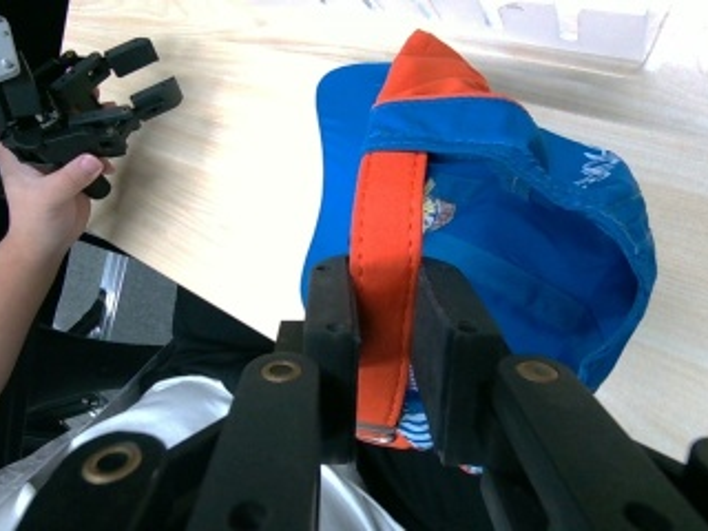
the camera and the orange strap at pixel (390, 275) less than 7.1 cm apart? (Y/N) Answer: N
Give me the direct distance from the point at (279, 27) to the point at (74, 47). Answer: Around 28.9 cm, point to point.
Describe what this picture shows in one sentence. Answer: A black gripper holds the orange strap of a blue cap over a light wooden table, while a person's hand holds another black gripper device at the left.
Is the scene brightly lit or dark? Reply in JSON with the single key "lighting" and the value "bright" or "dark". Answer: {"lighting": "bright"}
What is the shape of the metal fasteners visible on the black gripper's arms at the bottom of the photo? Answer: Round, like rings
